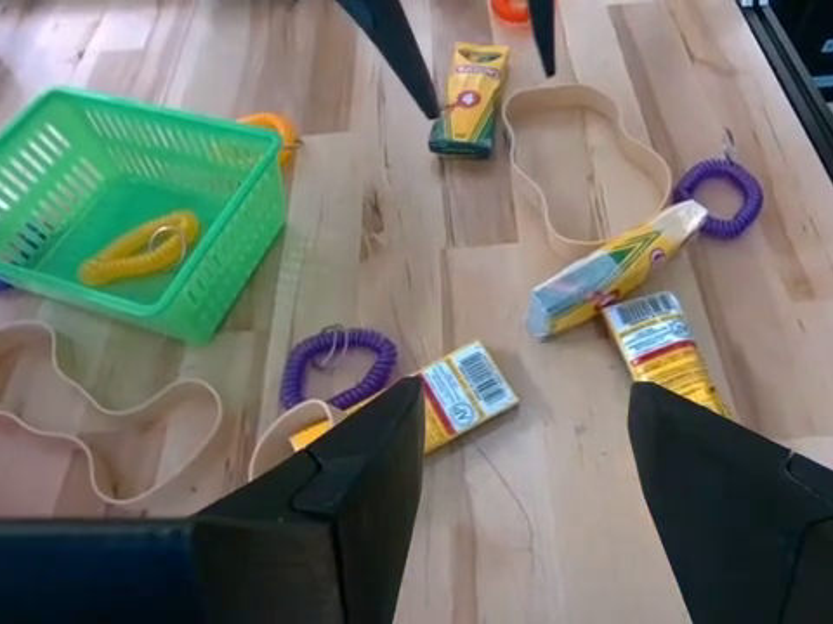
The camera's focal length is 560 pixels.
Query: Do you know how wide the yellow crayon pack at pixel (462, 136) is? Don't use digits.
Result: Three centimetres
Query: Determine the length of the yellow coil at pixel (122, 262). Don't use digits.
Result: Seven centimetres
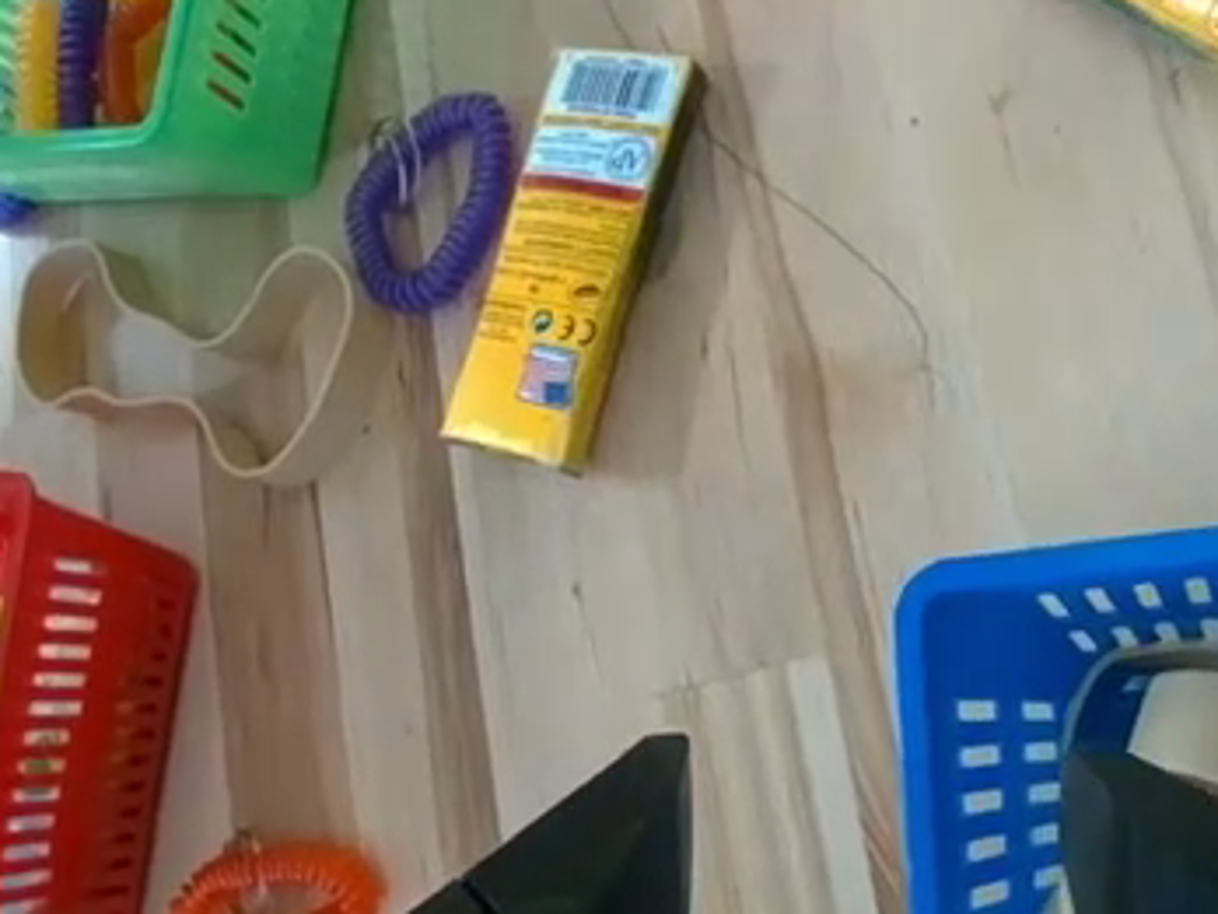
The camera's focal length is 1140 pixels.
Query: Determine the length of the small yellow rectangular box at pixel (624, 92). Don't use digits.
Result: Nine centimetres
